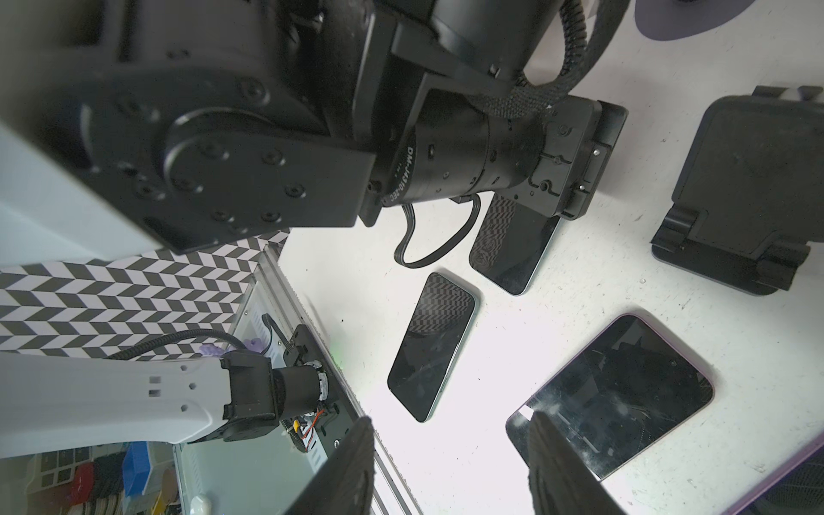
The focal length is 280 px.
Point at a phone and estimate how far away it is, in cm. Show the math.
Location: (444, 310)
Edges: (404, 406), (455, 284)
Apparent size = sqrt((455 - 404)**2 + (406 - 284)**2) = 132 px
Real size ~ 14.6 cm
Distance from the camera = focal length * real size / apparent size = 280 * 14.6 / 132 = 31.0 cm
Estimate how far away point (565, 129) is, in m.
0.170
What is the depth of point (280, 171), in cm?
8.8
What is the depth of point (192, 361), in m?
0.269
